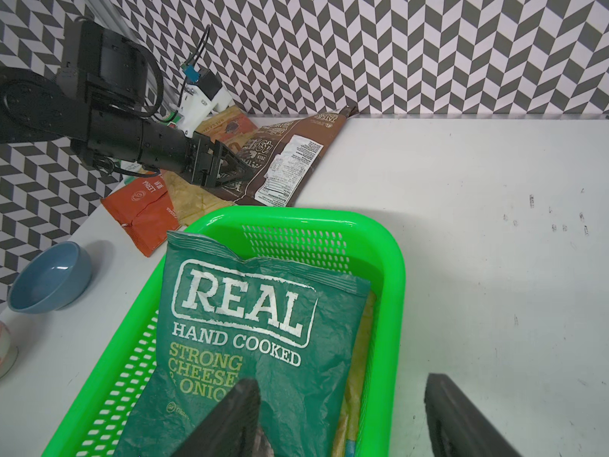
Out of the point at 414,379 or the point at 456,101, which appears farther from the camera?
the point at 456,101

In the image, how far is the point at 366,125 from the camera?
482 mm

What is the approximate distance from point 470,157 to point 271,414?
0.41 metres

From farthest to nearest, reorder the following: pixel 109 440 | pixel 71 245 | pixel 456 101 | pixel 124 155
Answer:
pixel 71 245 → pixel 456 101 → pixel 124 155 → pixel 109 440

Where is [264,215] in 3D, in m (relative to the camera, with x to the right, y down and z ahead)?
(-0.042, -0.013, 0.288)

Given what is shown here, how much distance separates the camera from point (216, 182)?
408mm

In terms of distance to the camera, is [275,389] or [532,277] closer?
[275,389]

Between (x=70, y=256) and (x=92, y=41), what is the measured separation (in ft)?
1.17

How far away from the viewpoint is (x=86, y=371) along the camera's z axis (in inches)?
14.24

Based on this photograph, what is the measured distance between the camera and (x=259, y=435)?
0.665 ft

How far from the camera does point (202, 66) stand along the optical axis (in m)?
0.59

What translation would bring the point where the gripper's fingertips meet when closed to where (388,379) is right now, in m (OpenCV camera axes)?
(0.049, 0.049, 0.087)

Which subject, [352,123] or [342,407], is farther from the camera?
[352,123]

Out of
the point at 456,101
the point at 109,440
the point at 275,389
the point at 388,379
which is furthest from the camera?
the point at 456,101

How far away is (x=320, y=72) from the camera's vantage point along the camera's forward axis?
476 millimetres

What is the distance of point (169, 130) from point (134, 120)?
0.129 ft

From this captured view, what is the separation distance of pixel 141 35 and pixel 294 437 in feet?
2.52

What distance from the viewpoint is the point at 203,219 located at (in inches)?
12.36

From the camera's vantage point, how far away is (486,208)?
320 mm

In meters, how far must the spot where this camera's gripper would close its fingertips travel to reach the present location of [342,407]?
0.16

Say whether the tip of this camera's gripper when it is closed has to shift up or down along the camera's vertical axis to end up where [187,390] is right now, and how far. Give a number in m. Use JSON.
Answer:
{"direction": "down", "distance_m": 0.079}

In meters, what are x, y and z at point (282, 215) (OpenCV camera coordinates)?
(-0.022, -0.013, 0.282)

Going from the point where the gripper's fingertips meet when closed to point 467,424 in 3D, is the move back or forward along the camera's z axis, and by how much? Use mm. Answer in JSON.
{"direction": "back", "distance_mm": 30}

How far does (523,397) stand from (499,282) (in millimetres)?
106

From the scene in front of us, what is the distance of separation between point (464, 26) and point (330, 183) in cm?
26.9

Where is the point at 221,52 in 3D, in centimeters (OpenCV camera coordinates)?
(-16.2, -32.9, 54.0)

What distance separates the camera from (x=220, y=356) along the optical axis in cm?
22.6
